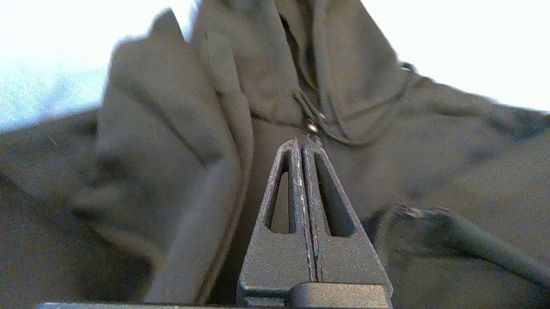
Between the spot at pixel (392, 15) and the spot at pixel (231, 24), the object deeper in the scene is the spot at pixel (392, 15).
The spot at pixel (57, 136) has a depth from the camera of 22.5 centimetres.
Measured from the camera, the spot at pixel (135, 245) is 19.8 centimetres away.
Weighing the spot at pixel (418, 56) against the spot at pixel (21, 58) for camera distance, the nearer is the spot at pixel (21, 58).
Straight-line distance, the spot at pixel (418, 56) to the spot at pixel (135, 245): 35.6 centimetres.
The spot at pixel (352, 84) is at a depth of 29.0 centimetres.
